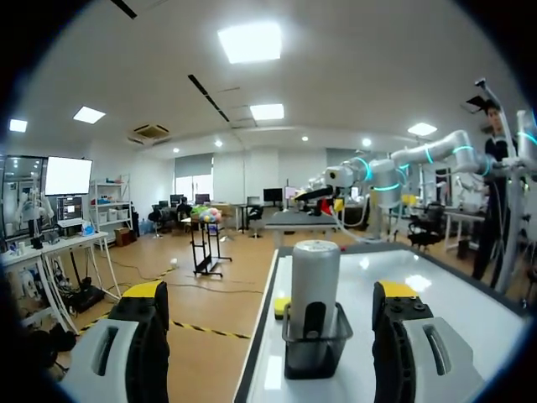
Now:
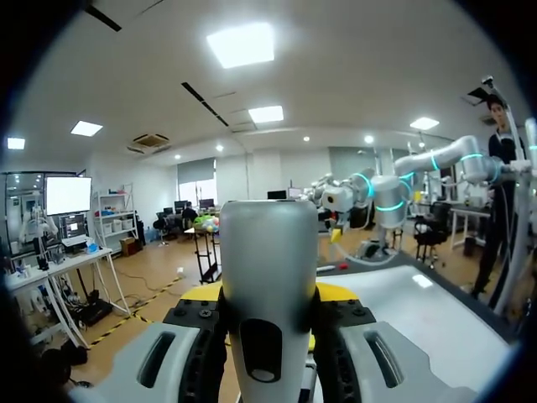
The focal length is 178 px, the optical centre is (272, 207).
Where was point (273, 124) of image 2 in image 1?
[272, 122]
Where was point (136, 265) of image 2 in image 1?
[129, 255]
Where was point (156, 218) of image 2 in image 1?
[151, 210]
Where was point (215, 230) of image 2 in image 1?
[212, 220]
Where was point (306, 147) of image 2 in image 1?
[304, 147]
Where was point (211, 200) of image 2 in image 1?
[207, 195]
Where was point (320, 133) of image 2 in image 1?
[318, 134]
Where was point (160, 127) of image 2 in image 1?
[162, 118]
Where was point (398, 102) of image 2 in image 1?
[397, 106]
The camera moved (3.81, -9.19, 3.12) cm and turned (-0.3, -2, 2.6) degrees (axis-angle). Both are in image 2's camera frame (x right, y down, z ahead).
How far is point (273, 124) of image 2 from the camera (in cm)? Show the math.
Match in image 1: (272, 122)
Lens distortion: too large to triangulate
Estimated depth ≈ 358.7 cm
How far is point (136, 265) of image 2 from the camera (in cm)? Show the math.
Match in image 1: (129, 255)
Lens distortion: too large to triangulate
Estimated depth ≈ 250.4 cm
